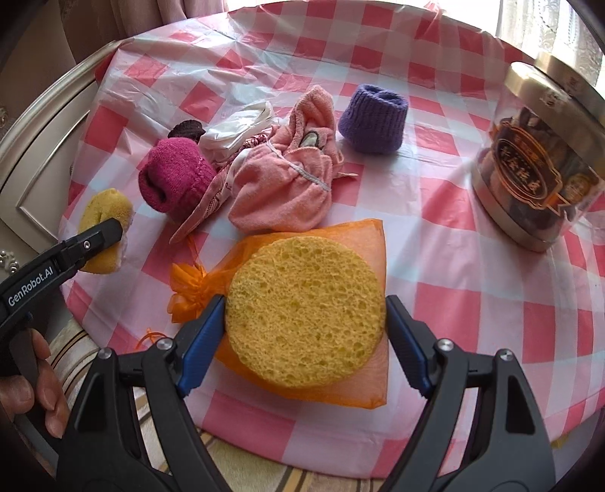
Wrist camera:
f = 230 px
how far the spot at pixel (390, 65) from the round yellow sponge at (304, 312)
18.0 inches
Work out how much farther the spot at pixel (457, 115) lies from the camera than the spot at pixel (306, 293) does.
6.9 inches
Along the viewing direction, how far away is the purple knitted cuff at (373, 117)?
7.3 inches
Find a pink cloth and give the pixel.
(283, 197)
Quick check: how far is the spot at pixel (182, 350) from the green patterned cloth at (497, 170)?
Not in view
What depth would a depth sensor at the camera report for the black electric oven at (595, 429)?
Can't see any black electric oven
